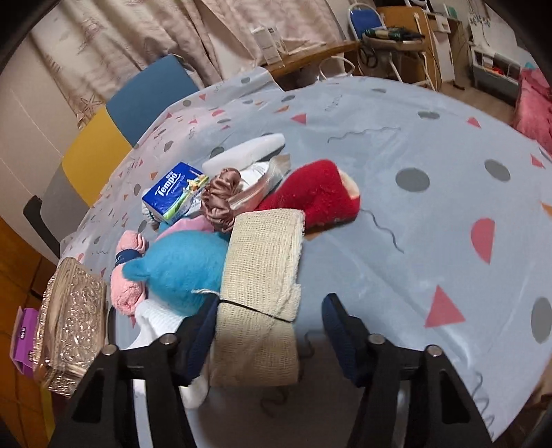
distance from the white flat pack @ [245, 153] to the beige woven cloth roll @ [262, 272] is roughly 14.2 centimeters
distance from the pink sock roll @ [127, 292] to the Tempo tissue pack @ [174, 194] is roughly 12.4 centimeters
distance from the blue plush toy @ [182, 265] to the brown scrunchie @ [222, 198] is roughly 6.9 centimeters
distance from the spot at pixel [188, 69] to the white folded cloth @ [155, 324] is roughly 102.9 centimeters
